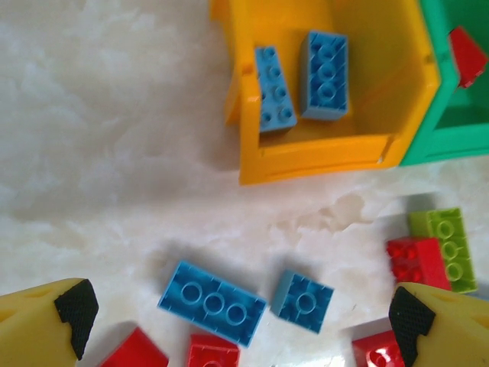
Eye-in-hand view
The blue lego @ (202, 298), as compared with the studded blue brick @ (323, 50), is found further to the left in the image.
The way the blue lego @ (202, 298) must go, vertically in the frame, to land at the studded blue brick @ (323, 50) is up.
